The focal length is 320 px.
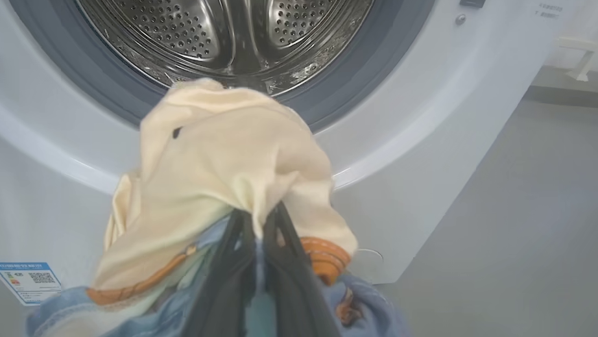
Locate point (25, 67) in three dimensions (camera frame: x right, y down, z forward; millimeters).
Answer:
(-220, -82, 233)

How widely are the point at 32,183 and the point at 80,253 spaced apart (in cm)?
11.6

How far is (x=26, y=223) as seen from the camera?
0.31 metres

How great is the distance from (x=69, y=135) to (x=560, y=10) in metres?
0.45

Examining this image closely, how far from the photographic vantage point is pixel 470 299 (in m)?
0.59

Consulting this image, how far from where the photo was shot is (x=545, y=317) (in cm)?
59.2

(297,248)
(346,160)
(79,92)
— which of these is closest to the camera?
(297,248)

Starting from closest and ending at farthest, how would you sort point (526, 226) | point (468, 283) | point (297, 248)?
point (297, 248)
point (468, 283)
point (526, 226)

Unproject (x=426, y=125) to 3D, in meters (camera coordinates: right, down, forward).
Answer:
(0.132, -0.044, 0.343)

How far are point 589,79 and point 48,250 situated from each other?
2010 millimetres

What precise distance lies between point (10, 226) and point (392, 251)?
489mm

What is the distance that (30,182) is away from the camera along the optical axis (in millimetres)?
280

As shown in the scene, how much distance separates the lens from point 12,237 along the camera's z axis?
319 millimetres

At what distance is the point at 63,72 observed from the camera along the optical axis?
0.797ft

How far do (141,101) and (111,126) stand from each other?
40mm

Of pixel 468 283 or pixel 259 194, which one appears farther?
pixel 468 283

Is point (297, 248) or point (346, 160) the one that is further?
point (346, 160)

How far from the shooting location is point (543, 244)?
739 millimetres

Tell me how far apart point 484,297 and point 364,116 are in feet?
1.57

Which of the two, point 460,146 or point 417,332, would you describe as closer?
point 460,146

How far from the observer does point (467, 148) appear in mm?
374

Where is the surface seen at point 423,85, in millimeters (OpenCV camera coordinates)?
(122, -82, 325)

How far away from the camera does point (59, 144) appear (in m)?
0.28
